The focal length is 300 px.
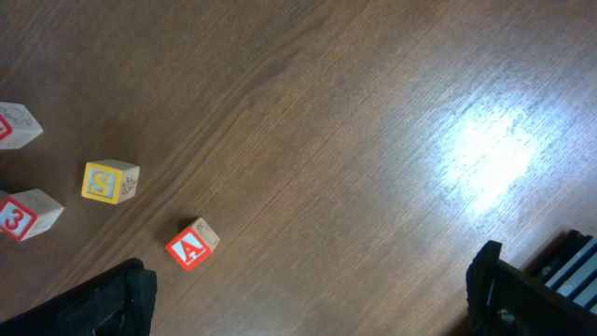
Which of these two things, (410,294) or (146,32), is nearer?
(146,32)

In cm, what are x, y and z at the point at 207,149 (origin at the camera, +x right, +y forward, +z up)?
(-8.2, 28.3, 1.6)

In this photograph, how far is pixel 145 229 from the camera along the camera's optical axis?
0.290 m

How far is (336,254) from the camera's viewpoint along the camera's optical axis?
0.980 ft

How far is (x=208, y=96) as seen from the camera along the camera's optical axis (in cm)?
27.7

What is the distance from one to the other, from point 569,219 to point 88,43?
49.1 cm

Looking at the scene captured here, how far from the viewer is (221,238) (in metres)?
0.293

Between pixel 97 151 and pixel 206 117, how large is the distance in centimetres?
10.8

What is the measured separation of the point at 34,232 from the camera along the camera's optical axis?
268mm

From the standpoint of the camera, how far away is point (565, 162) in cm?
29.4

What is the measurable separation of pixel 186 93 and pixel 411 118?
0.211 metres

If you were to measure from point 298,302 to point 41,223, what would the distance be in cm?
24.7

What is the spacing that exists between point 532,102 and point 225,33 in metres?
0.295

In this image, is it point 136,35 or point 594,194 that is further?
point 594,194

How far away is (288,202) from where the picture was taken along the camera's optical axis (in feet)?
0.954

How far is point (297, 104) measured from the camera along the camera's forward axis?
280mm

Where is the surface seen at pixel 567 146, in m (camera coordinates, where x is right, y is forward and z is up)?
(0.264, 0.292, 0.021)

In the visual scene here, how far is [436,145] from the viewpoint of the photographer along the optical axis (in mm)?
288

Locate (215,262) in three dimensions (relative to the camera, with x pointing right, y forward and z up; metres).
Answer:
(-0.079, 0.296, -0.094)

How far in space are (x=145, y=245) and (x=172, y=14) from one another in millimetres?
216
